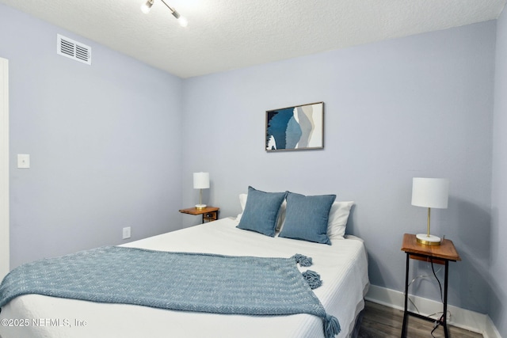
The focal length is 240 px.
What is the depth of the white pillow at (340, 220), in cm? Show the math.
Edge pixels: (344, 201), (332, 239)
Real span ≈ 37.5 cm
Apparent span = √((344 − 332)² + (239 − 201)²) = 40 px
Depth = focal length × real span / apparent span = 240 × 37.5 / 40 = 225.0 cm
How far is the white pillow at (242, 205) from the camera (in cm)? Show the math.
Edge pixels: (242, 193), (239, 221)
Real span ≈ 33.3 cm
Apparent span = √((242 − 239)² + (221 − 193)²) = 28 px
Depth = focal length × real span / apparent span = 240 × 33.3 / 28 = 285.4 cm
